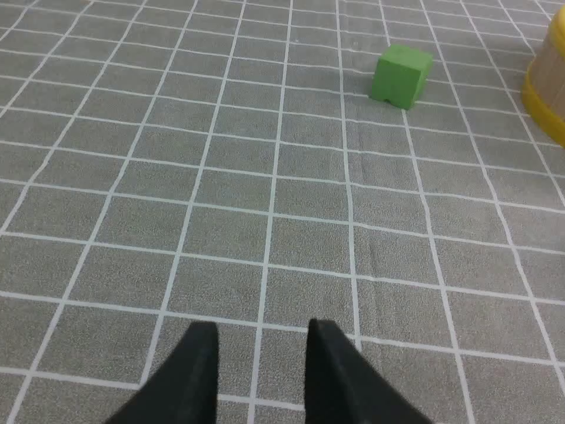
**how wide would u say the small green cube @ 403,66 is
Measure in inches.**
around 1.5 inches

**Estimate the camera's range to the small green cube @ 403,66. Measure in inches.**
around 16.1 inches

